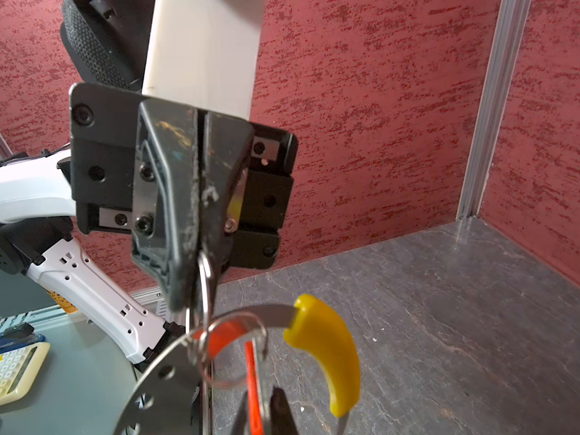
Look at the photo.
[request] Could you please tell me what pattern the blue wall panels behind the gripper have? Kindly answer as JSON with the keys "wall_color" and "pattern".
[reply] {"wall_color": "red, not blue", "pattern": "mottled with darker streaks"}
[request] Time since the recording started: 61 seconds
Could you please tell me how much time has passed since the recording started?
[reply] 61 seconds have passed since the recording started.
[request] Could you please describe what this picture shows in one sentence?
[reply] A dark robotic gripper holds a metal item with a ring and a curved yellow part above a grey marbled surface, with reddish textured panels behind and white robot arm parts at the left.
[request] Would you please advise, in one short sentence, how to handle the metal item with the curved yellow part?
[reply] Please grip it gently and steadily, keeping clear of any thin metal edges.
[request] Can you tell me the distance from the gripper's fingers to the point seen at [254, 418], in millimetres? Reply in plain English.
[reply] Right now, the point seen at [254, 418] is 17 mm from the gripper tips.
